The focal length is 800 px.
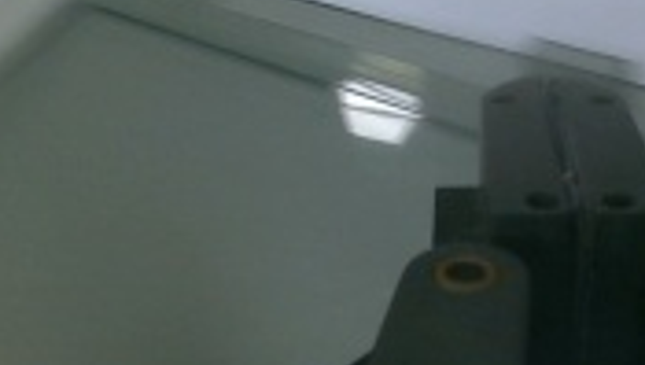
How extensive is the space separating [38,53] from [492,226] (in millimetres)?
185

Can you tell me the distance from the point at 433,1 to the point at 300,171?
48 millimetres

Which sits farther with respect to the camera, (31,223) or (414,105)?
(31,223)

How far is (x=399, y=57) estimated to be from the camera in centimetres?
17.4

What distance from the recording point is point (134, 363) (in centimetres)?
15.4

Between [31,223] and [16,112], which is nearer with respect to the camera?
[31,223]

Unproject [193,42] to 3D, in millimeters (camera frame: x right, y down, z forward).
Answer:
(-31, -35, 206)

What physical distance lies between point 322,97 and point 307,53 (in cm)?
1.5

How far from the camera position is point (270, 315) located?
0.478 ft

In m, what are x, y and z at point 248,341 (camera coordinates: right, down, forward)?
(-0.011, 0.026, 0.144)

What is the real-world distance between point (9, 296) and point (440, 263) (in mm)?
137

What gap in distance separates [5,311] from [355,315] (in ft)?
0.279

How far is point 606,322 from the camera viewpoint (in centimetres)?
7.4

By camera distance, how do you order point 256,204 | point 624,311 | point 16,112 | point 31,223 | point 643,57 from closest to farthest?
point 624,311 < point 643,57 < point 256,204 < point 31,223 < point 16,112

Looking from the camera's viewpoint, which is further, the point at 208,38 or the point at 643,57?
the point at 208,38

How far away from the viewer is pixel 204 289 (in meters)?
0.160

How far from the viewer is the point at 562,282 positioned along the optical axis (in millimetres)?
74

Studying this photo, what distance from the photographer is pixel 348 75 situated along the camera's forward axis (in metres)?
0.177

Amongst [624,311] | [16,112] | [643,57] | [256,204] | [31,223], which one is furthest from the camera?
[16,112]

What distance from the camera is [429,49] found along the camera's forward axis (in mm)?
171

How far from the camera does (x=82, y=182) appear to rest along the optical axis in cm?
19.5

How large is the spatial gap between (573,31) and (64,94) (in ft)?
0.427

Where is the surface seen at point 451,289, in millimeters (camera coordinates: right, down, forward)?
(11, 9, 67)
